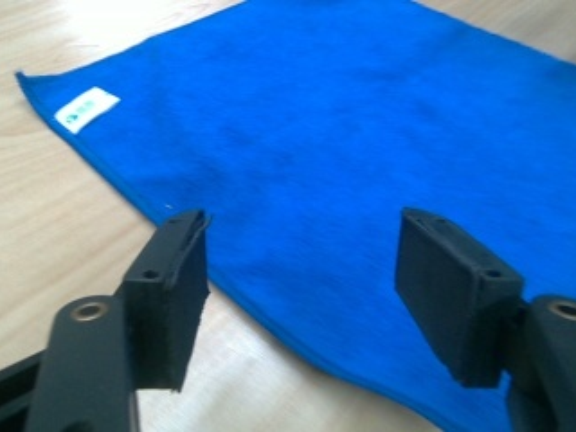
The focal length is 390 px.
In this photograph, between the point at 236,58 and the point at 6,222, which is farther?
the point at 236,58

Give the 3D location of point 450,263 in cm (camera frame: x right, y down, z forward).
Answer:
(3.3, 1.0, 8.2)

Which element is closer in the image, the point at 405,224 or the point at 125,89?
the point at 405,224

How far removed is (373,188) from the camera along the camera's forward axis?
0.207m

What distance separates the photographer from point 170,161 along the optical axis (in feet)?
0.669

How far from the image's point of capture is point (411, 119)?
0.796 feet

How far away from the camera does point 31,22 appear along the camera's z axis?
277 millimetres

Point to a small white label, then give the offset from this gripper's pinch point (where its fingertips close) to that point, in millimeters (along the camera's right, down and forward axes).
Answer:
(89, 108), offset (-121, -70, 110)

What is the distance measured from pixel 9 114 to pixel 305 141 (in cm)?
17.4

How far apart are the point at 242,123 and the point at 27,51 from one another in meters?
0.167

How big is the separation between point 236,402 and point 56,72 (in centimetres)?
23.4

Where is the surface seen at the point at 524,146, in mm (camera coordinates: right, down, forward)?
(139, -41, 238)

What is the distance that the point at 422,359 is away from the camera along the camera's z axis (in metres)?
0.155

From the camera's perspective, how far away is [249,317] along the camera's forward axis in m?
0.159

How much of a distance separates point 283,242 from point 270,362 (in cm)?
5.5

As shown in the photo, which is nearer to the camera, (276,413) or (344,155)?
(276,413)

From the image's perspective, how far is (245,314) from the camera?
160 mm

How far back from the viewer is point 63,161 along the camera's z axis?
200mm
